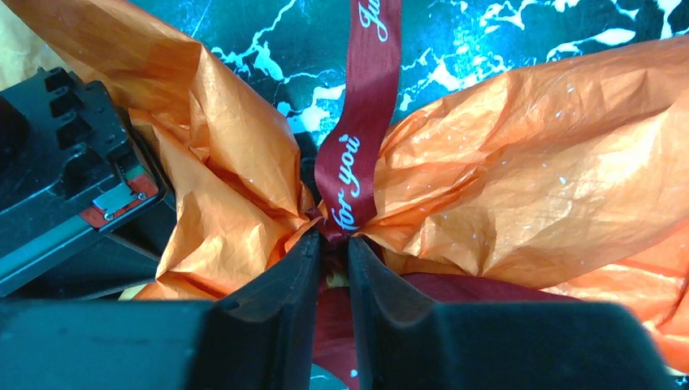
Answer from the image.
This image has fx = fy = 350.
Operator: Give me the depth of the point at (412,56).
A. 32 centimeters
B. 16 centimeters
Robot: B.
Operator: Do you think the point at (448,283) or the point at (400,87) is closer to the camera?
A. the point at (448,283)
B. the point at (400,87)
Robot: A.
Operator: Say the depth of the point at (539,279).
A. 6 centimeters
B. 20 centimeters
C. 11 centimeters
Robot: C.
Operator: Could you figure out which of the point at (80,285) and the point at (18,131) is farther away?
A. the point at (18,131)
B. the point at (80,285)
Robot: B.
Operator: Along the viewing direction, how far away is the point at (62,115)?
A. 10 centimeters
B. 6 centimeters
C. 4 centimeters
Robot: A.
Operator: How much is the distance from the point at (448,283) to the point at (400,87)?
A. 13 centimeters
B. 9 centimeters
C. 7 centimeters
D. 5 centimeters
Robot: B.
Operator: How far from the point at (62,115) is the point at (80,285)?
A. 13 centimeters
B. 7 centimeters
Robot: B.
